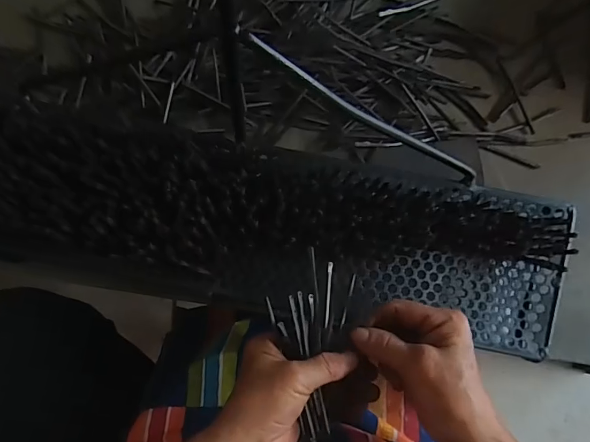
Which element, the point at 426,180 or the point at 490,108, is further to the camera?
the point at 490,108

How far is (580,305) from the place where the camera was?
48.2cm

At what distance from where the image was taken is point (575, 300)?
0.48 metres

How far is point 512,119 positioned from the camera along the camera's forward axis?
0.52m

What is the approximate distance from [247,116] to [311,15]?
14.1 centimetres

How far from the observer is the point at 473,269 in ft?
1.30

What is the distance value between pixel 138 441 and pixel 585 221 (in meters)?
0.53

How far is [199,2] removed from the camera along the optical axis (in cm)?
51.0

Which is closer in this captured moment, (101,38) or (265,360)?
(265,360)

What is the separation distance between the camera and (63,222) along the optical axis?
1.152 ft

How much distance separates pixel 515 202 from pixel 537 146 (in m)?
0.14

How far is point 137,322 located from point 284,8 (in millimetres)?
780

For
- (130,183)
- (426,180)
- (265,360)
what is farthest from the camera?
(426,180)

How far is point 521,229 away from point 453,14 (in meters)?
0.30

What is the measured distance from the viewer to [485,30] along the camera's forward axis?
53.7cm

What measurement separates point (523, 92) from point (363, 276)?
0.31 metres

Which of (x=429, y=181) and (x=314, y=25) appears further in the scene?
(x=314, y=25)

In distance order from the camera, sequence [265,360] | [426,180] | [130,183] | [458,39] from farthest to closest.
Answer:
1. [458,39]
2. [426,180]
3. [130,183]
4. [265,360]

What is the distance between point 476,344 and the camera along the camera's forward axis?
1.264ft

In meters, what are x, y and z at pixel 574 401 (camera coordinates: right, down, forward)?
(0.653, 0.426, 1.003)

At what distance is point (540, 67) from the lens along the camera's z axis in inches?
20.87

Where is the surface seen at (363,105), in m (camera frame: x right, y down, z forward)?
(0.075, -0.128, 0.494)

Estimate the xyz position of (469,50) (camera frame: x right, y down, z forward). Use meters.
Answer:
(0.203, -0.198, 0.532)
